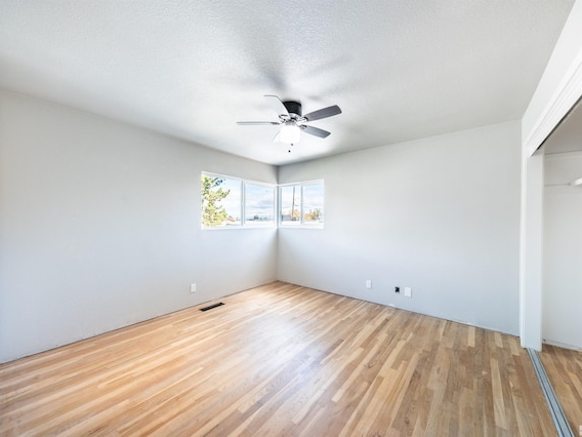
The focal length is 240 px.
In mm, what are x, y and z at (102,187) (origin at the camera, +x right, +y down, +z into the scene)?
(-2209, -368, 2860)

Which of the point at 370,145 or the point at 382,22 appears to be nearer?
the point at 382,22

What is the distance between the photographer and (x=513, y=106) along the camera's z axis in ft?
8.06

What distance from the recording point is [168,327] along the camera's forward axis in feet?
9.91

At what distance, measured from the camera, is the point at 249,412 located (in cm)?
171

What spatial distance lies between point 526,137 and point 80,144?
4.82 metres

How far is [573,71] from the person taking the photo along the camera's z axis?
4.19 ft

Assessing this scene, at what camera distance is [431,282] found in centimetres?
337

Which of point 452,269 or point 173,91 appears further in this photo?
point 452,269

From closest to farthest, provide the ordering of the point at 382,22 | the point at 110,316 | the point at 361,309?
1. the point at 382,22
2. the point at 110,316
3. the point at 361,309

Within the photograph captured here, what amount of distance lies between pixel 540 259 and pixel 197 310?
419 cm

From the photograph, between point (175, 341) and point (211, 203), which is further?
point (211, 203)

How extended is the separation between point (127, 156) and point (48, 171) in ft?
2.51

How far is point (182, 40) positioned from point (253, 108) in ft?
3.24

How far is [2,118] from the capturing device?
2.26 m

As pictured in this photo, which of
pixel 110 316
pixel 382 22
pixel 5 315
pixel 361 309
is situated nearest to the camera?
pixel 382 22

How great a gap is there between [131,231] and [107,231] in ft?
0.85

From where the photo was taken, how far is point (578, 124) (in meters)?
2.13

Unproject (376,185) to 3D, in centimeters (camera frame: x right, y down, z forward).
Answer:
(138, -54, 389)

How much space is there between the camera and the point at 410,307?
11.7 ft

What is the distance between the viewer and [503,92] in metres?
2.22

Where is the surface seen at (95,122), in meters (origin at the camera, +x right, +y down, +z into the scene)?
(-2.24, -1.10, 2.80)

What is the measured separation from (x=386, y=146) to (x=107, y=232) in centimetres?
401
